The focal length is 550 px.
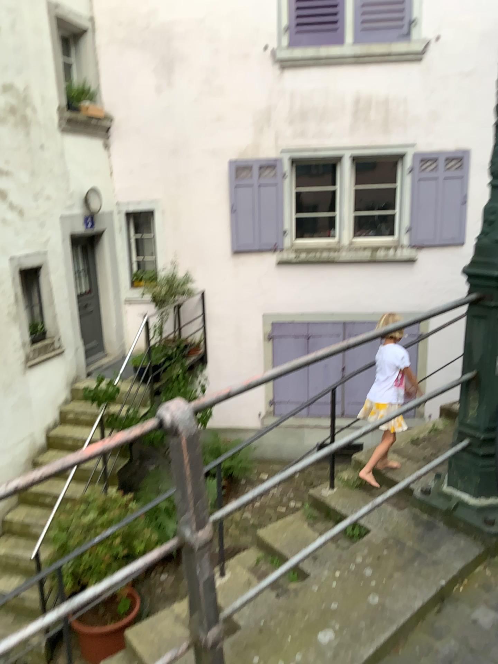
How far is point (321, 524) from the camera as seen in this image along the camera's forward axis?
4047mm

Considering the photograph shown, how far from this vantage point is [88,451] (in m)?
1.26

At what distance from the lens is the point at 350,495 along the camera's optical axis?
4289mm

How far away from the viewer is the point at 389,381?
414cm

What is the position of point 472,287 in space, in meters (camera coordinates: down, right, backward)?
(-0.16, 0.85, -2.11)

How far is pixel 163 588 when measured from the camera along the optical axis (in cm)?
388

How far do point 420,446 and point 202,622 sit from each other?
3522 mm

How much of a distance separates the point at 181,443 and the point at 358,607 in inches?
43.0

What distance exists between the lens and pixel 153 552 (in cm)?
151

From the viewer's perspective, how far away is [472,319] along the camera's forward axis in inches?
84.0

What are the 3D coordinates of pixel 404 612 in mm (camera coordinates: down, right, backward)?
(964, 528, -1881)

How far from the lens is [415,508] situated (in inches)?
94.3

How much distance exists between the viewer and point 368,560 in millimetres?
2133

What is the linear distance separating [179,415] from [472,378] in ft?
4.58

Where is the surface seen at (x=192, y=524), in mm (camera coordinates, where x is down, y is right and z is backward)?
(473, -142, -1341)
